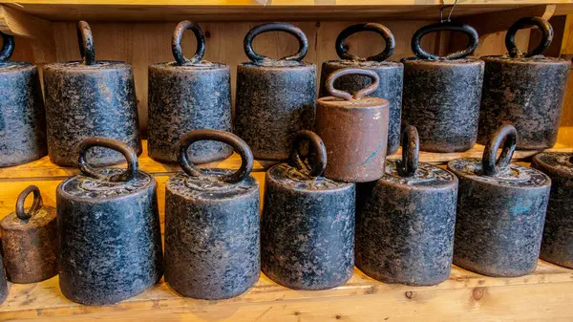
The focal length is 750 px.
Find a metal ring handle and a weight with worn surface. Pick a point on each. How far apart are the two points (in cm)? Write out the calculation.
Metal ring handle: at (221, 139), depth ≈ 105.3 cm
Weight with worn surface: at (211, 224), depth ≈ 104.1 cm
Difference in the image plane ≈ 12.0 cm
Depth difference = 105.3 − 104.1 = 1.2 cm
Straight-line distance = √(difference in the image plane² + depth difference²) = √(12.0² + 1.2²) = 12.1 cm
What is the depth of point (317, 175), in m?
1.10
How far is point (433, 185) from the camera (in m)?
1.10
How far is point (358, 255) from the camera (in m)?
1.17
